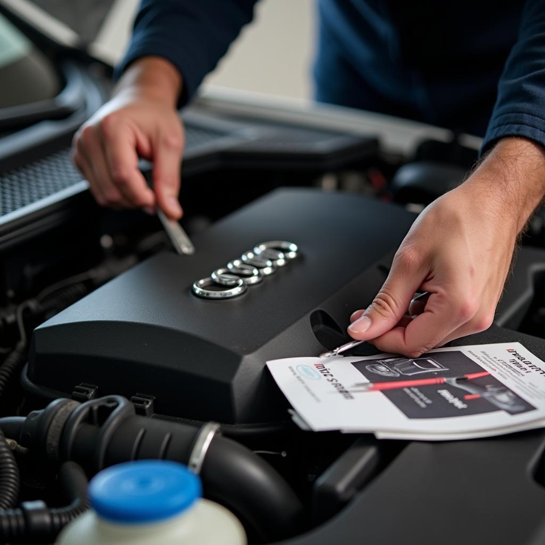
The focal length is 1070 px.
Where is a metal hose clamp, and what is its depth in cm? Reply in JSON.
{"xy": [202, 446], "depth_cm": 75.7}
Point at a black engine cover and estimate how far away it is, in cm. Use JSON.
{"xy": [225, 331], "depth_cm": 85.5}
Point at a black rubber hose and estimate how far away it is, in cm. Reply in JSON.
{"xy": [250, 489], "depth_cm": 75.1}
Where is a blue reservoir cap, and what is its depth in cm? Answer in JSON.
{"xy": [143, 492], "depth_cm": 64.1}
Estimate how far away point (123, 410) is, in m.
0.790
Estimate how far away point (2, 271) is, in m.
1.057
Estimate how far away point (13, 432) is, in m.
0.821
